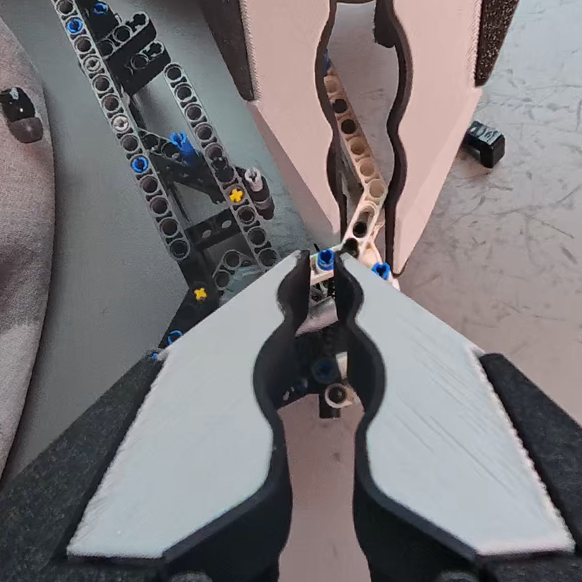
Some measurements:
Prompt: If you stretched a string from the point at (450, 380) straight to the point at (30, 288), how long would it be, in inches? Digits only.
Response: 7.6

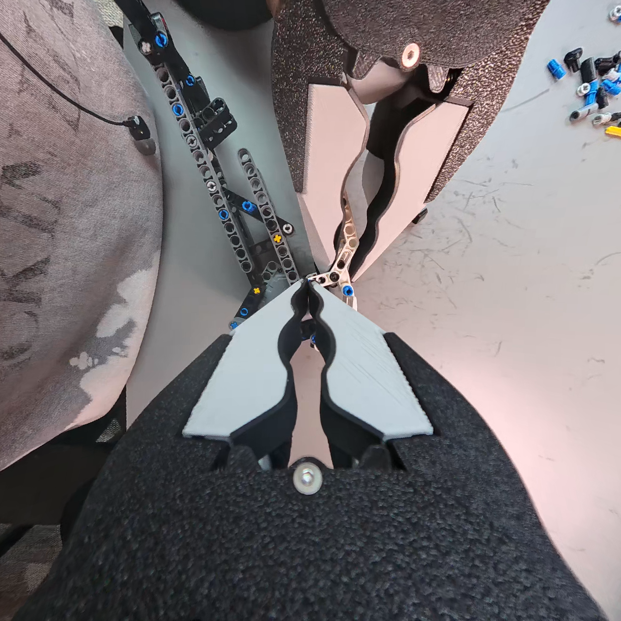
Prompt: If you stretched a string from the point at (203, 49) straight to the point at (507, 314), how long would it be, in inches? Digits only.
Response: 12.8

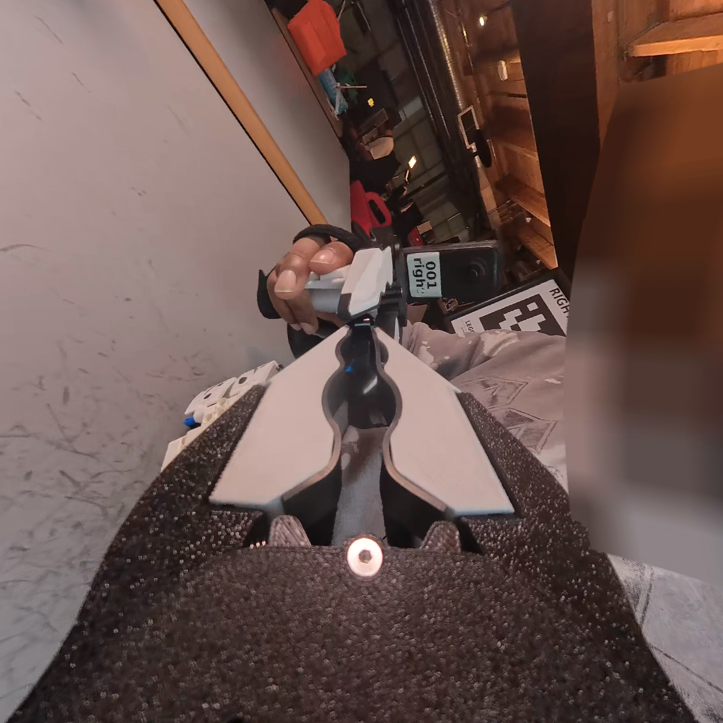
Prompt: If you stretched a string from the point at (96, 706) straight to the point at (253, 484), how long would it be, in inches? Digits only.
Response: 1.4

